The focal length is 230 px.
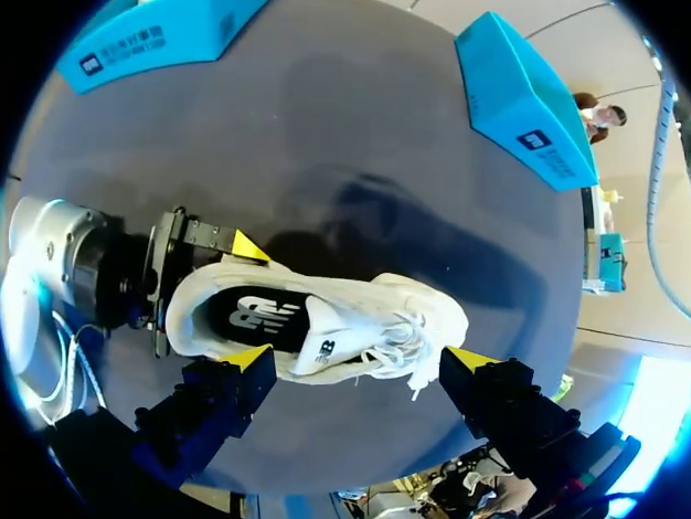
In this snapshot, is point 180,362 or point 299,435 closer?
point 180,362

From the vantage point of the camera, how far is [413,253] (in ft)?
0.891

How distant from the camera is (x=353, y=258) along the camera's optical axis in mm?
251

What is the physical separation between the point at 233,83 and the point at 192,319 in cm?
27.7

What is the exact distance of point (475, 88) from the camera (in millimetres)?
281

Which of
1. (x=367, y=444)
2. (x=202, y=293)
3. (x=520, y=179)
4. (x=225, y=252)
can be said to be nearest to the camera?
(x=202, y=293)

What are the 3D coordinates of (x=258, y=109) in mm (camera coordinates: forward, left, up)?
(217, 104, 174)

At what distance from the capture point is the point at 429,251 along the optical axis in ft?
0.914

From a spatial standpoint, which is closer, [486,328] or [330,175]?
[330,175]

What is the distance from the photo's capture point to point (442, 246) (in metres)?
0.284

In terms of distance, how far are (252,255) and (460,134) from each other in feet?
1.127

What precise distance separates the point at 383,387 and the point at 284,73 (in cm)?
42.7

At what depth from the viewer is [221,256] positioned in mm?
210

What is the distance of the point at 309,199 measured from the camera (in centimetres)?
23.7

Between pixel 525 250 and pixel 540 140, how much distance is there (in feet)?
0.697

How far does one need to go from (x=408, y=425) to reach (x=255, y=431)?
22.1cm

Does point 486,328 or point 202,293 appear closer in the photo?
point 202,293

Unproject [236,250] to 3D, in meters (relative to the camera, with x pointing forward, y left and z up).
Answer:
(0.178, 0.090, 0.008)

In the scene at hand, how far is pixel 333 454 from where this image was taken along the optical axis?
243 mm

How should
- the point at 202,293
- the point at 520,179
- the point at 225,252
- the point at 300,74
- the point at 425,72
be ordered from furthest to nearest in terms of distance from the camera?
1. the point at 520,179
2. the point at 425,72
3. the point at 300,74
4. the point at 225,252
5. the point at 202,293

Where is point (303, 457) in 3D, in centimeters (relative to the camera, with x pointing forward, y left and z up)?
(23.1, 6.4, -27.3)

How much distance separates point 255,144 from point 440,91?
308 millimetres

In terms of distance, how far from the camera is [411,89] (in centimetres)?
27.3
